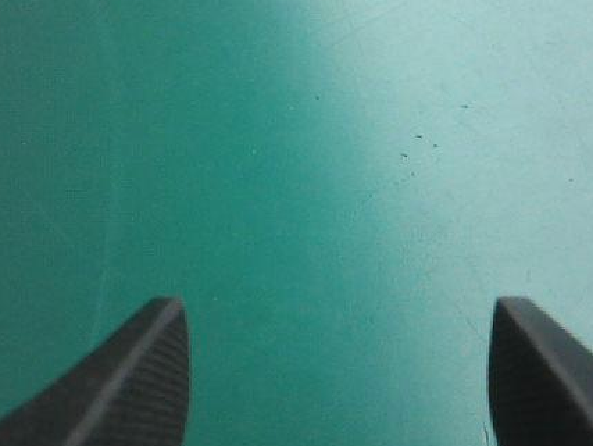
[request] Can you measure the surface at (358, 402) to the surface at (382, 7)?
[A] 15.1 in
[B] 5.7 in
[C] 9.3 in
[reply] C
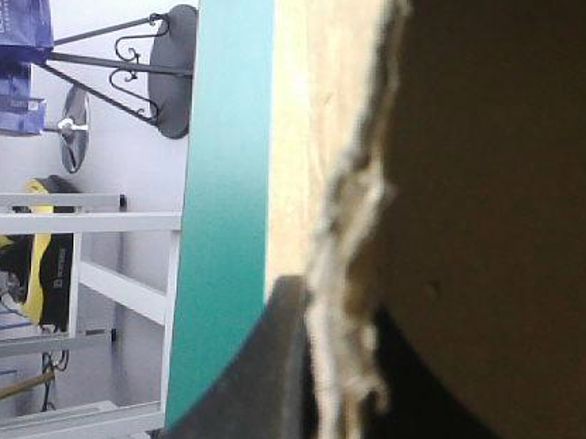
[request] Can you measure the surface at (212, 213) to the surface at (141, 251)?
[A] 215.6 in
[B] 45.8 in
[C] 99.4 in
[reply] C
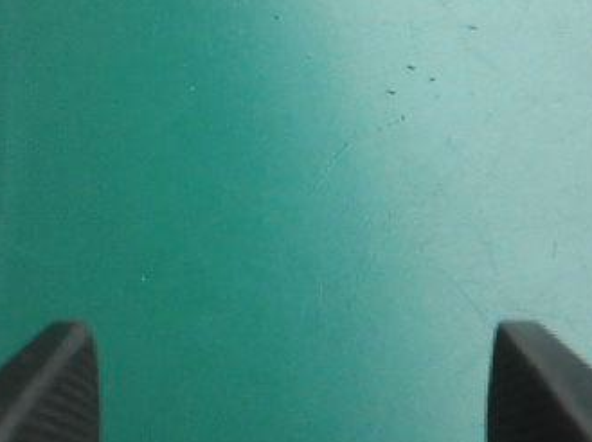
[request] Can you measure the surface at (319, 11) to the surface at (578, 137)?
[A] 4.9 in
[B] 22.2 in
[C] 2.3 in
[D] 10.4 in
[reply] A
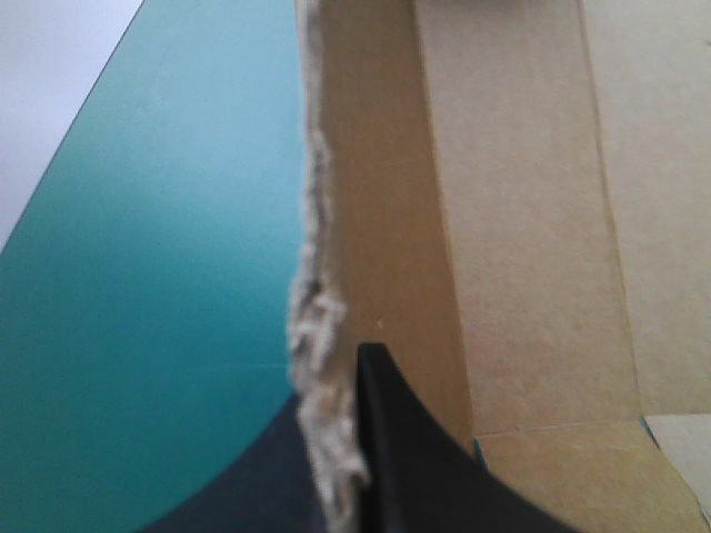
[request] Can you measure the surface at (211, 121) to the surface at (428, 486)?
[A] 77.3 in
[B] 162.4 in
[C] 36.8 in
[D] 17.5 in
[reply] D
